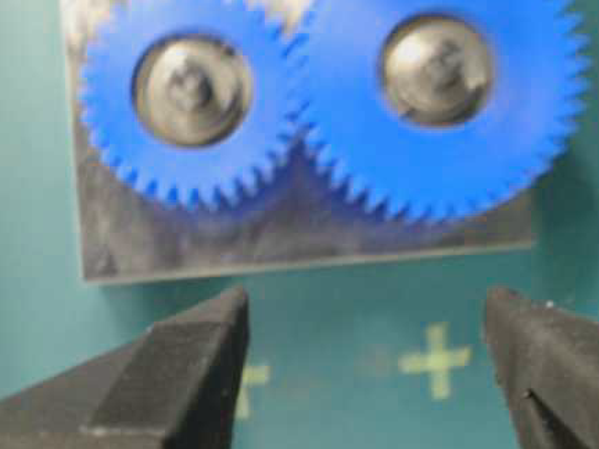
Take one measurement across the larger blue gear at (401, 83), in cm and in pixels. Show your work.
Real size: about 8.4 cm
Edges: (300, 83), (585, 83)
Apparent size = 585 - 300 = 285 px
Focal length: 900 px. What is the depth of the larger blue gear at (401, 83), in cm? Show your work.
Distance from the camera = focal length * real size / apparent size = 900 * 8.4 / 285 = 26.5 cm
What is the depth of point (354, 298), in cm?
32.8
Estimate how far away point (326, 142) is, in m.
0.26
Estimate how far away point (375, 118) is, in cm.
26.0
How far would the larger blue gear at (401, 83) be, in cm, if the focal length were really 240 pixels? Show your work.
Distance from the camera = focal length * real size / apparent size = 240 * 8.4 / 285 = 7.1 cm
